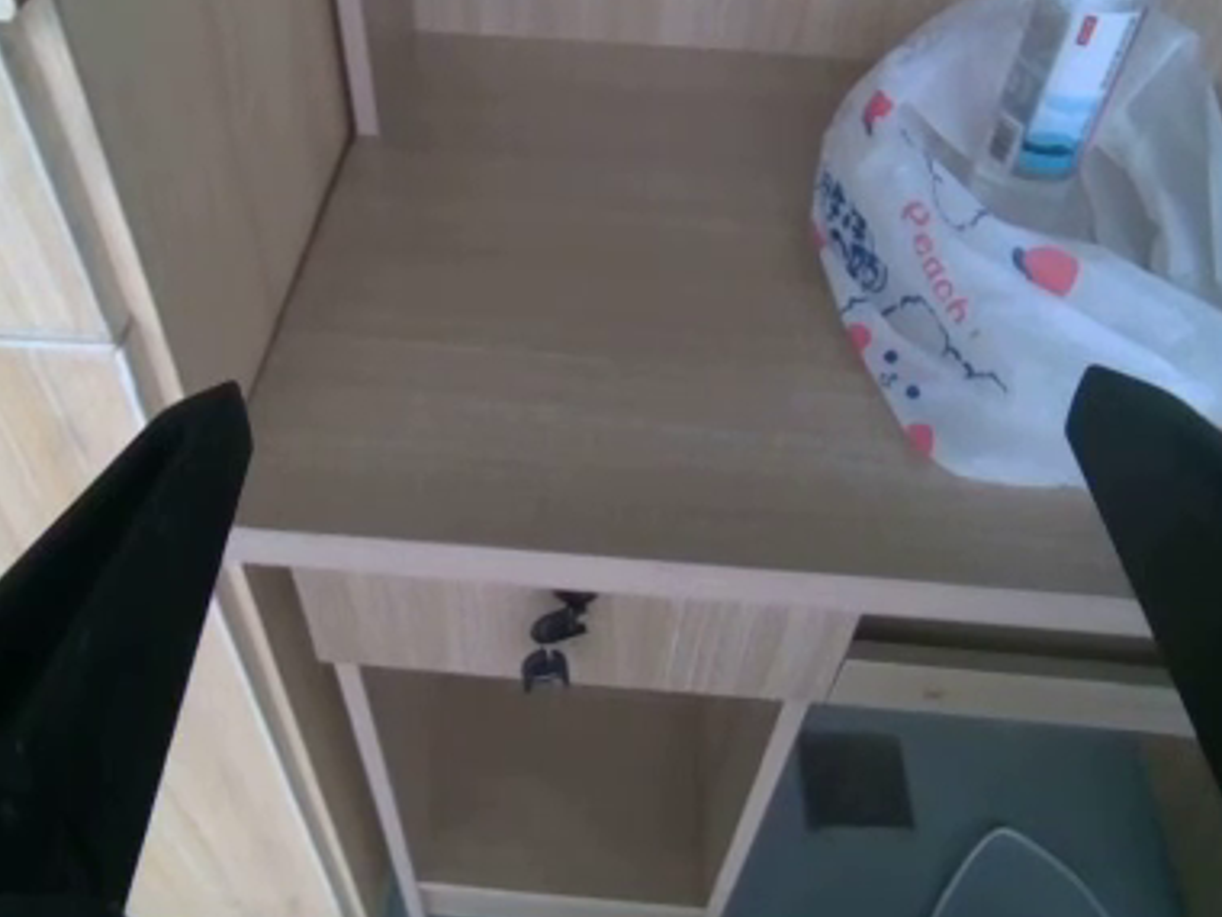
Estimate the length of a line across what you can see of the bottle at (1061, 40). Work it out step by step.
Real size ≈ 5.0 cm
Endpoints: (1027, 25), (1118, 65)
Size in pixels = √((1118 − 1027)² + (65 − 25)²) = 99 px
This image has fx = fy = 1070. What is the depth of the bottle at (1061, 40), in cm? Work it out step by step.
Distance from the camera = focal length × real size ÷ size in pixels = 1070 × 5.0 ÷ 99 = 54.0 cm
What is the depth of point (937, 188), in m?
0.492
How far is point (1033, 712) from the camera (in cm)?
56.9
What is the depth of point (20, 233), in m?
0.364
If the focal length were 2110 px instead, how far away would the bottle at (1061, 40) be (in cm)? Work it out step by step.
Distance from the camera = focal length × real size ÷ size in pixels = 2110 × 5.0 ÷ 99 = 106.6 cm
